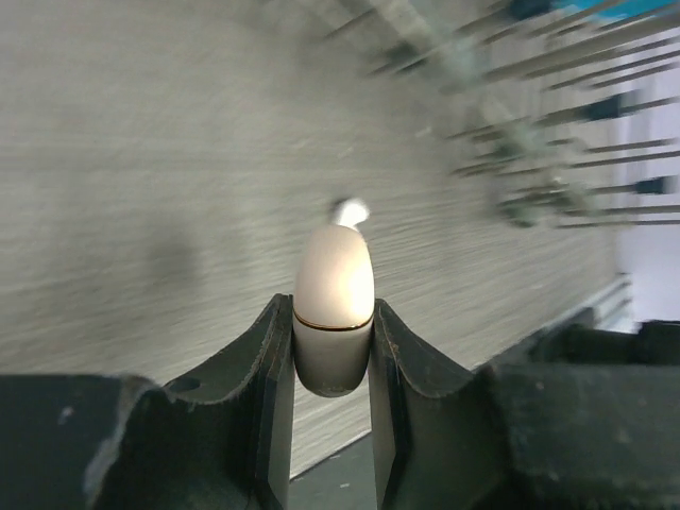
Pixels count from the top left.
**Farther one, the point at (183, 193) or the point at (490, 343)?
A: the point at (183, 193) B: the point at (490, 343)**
B

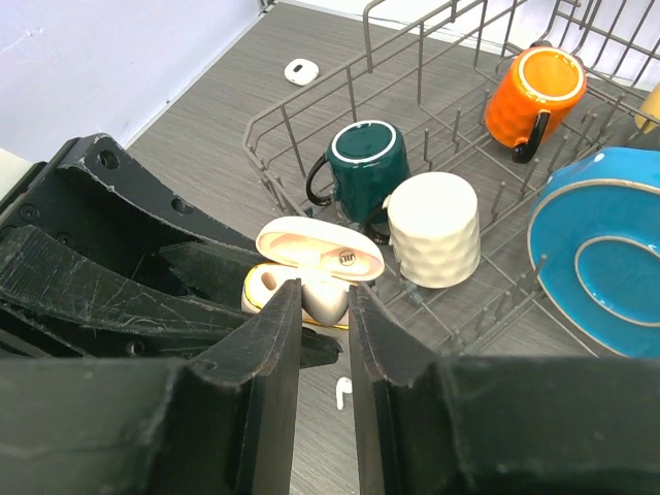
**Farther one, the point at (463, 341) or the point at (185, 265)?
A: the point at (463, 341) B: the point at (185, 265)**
A

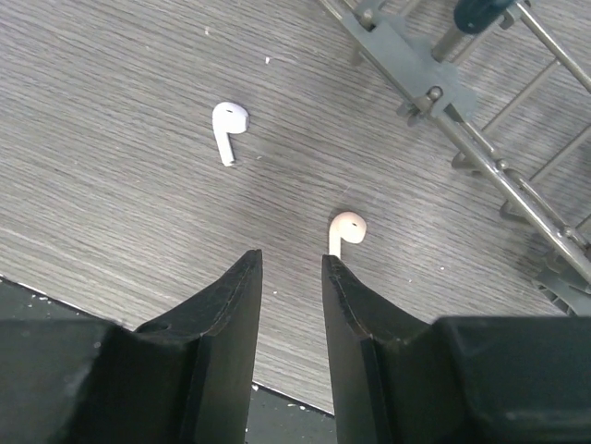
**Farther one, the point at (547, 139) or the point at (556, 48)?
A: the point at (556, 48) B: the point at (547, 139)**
B

